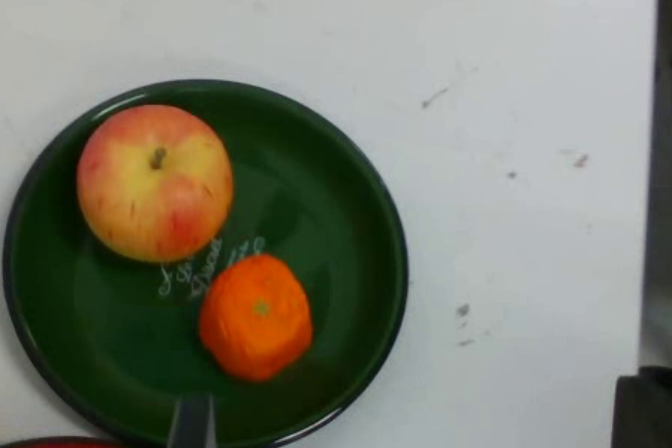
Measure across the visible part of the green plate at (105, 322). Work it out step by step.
True size ≈ 21.8 cm
Edge pixels: (5, 249), (406, 283)
Size in pixels = √((406 − 5)² + (283 − 249)²) = 402 px
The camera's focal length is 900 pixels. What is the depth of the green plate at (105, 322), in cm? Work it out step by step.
Depth = focal length × true size ÷ size in pixels = 900 × 21.8 ÷ 402 = 48.8 cm
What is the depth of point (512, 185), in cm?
56.9
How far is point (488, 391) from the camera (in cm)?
52.1
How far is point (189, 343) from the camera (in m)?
0.51
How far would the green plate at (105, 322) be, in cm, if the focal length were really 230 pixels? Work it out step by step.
Depth = focal length × true size ÷ size in pixels = 230 × 21.8 ÷ 402 = 12.5 cm
